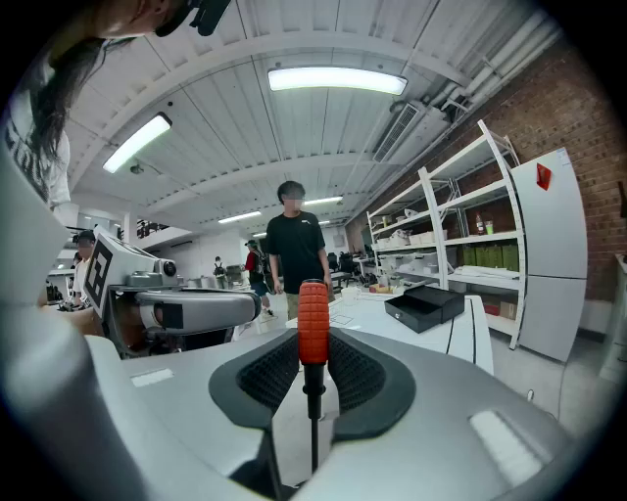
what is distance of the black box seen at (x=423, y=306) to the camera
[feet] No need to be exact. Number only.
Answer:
2
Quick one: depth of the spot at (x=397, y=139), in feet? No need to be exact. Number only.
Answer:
6
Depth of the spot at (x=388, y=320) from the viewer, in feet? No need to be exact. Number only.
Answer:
2
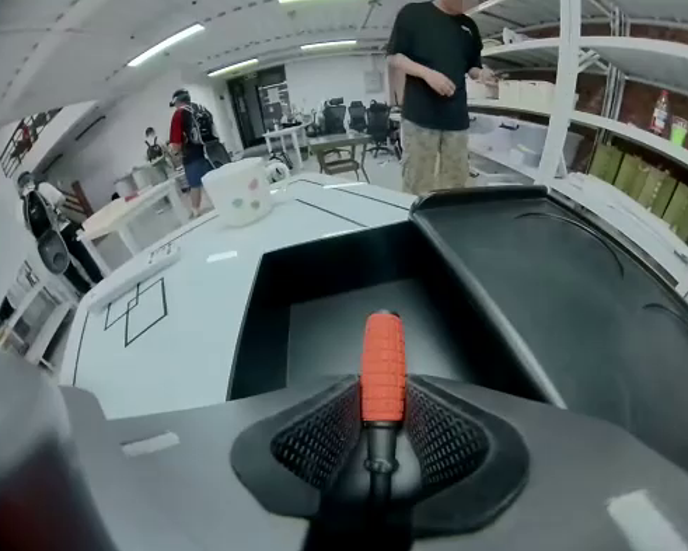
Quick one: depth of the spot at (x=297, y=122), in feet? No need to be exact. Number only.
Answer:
12
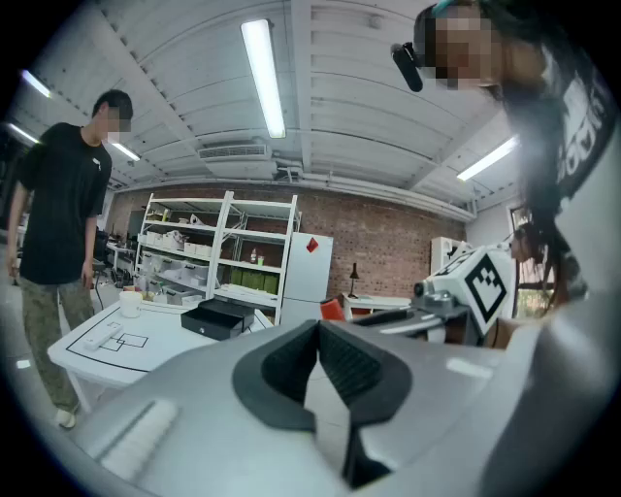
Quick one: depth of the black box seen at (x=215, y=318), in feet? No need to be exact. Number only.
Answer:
2
